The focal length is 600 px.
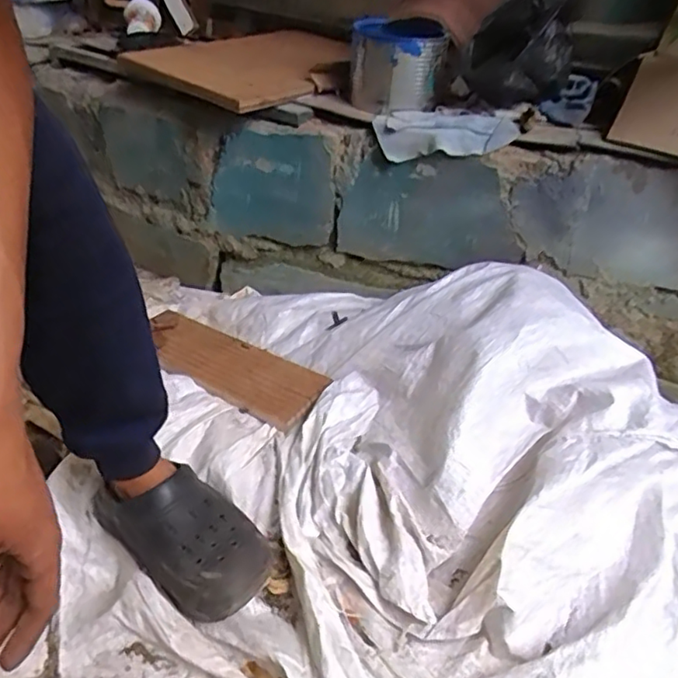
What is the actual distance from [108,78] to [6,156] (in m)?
0.92

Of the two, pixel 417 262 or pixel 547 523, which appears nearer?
pixel 547 523

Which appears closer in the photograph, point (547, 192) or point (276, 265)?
point (547, 192)

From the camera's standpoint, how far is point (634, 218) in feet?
2.94

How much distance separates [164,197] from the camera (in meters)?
1.12

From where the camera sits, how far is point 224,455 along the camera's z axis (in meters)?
0.80

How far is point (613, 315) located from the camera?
96.7cm

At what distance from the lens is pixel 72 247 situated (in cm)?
47.5

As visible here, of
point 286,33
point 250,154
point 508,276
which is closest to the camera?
point 508,276

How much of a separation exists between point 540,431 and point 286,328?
458 millimetres

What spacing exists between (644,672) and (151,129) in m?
1.06

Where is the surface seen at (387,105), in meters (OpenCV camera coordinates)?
(0.076, -0.371, 0.949)

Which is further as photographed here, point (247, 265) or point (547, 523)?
point (247, 265)

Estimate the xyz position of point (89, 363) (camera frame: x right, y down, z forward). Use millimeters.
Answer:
(-226, 23, 539)

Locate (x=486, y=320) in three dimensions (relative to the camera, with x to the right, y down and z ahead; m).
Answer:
(0.207, -0.026, 0.843)

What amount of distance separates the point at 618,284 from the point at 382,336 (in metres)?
0.38

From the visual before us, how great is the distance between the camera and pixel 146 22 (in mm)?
1207

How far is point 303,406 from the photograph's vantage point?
34.86 inches

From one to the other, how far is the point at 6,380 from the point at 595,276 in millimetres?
856

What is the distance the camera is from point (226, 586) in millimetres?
603

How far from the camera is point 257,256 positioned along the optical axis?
3.601 feet

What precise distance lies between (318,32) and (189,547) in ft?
3.58

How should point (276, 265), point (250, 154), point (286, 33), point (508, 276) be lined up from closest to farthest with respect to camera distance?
point (508, 276) < point (250, 154) < point (276, 265) < point (286, 33)
